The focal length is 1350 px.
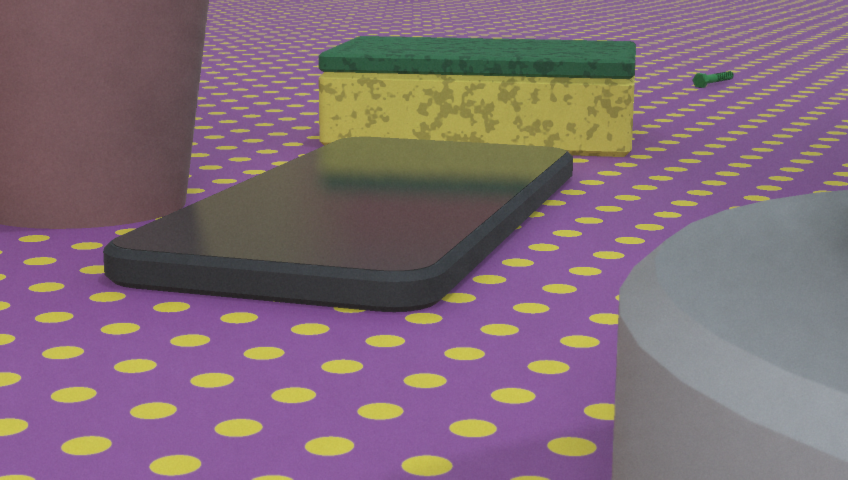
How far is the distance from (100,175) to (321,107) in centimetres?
12.4

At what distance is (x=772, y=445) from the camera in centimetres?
11.9

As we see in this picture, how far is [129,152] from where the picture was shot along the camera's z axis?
326 millimetres

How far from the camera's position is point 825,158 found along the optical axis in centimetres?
42.7

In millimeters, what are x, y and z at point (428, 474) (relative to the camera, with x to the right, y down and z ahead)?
(1, 32, 185)

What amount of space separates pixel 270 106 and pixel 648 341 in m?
0.407

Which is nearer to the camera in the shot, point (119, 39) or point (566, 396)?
point (566, 396)

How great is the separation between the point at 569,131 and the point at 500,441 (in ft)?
0.787

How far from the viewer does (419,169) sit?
36.1 centimetres

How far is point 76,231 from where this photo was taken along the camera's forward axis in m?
0.325

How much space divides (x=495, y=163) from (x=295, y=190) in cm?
6.4

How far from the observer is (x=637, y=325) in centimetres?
14.6

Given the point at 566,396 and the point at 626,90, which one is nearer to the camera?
the point at 566,396

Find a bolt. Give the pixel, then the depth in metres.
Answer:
[706,80], 0.595 metres

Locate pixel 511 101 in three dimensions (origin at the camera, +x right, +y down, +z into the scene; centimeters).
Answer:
(2.8, -4.4, 42.6)

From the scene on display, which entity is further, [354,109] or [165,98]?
[354,109]

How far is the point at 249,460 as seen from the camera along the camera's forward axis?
19.0 cm

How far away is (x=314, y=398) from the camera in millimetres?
214
